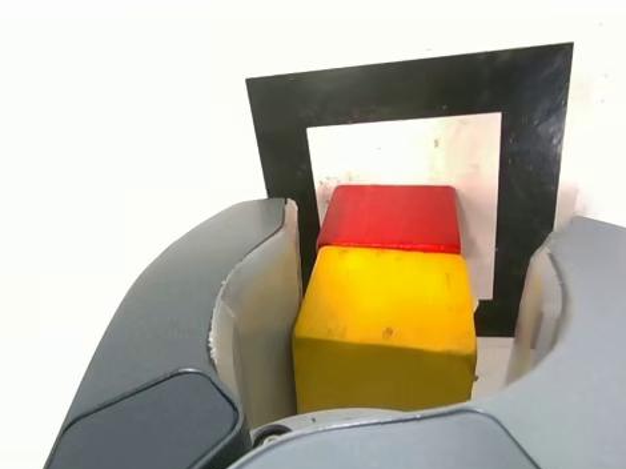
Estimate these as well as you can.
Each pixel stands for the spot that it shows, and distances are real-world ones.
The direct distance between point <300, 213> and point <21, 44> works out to 4.5 inches.
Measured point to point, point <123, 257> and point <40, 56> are 3.2 inches apart.
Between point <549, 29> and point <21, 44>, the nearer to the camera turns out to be point <549, 29>.
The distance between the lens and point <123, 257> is 8.5 inches.
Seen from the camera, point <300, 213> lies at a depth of 7.5 inches.
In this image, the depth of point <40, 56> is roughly 7.0 inches.
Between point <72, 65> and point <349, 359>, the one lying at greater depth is point <72, 65>.
